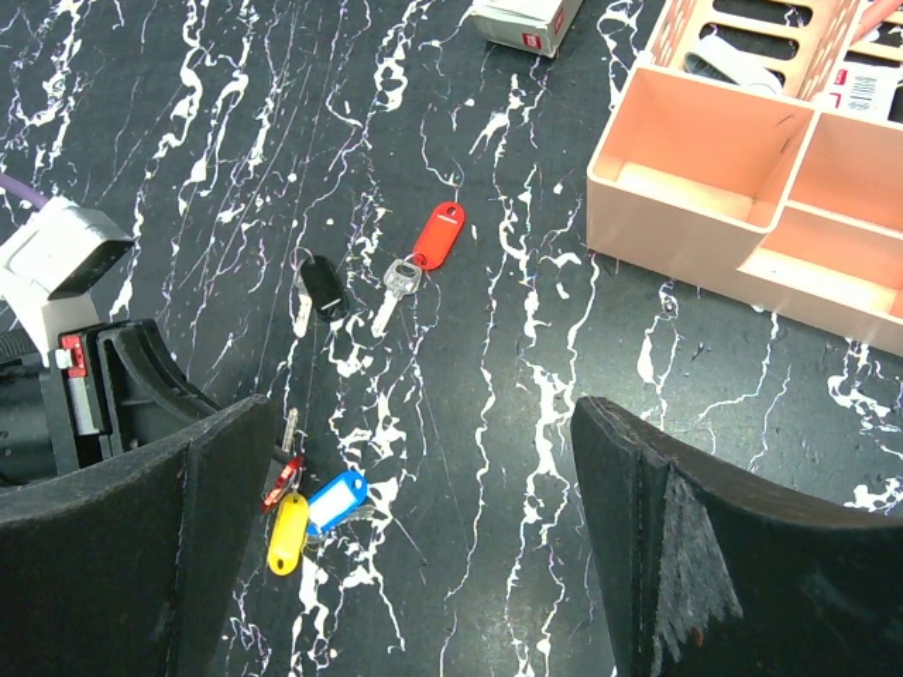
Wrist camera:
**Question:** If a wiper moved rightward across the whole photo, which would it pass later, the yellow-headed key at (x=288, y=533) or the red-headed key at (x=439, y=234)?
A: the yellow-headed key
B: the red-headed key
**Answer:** B

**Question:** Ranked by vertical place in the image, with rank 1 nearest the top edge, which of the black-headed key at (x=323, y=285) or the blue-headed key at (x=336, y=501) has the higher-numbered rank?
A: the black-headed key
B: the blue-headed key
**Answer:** B

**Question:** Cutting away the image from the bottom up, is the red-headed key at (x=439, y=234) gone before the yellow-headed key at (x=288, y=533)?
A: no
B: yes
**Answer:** A

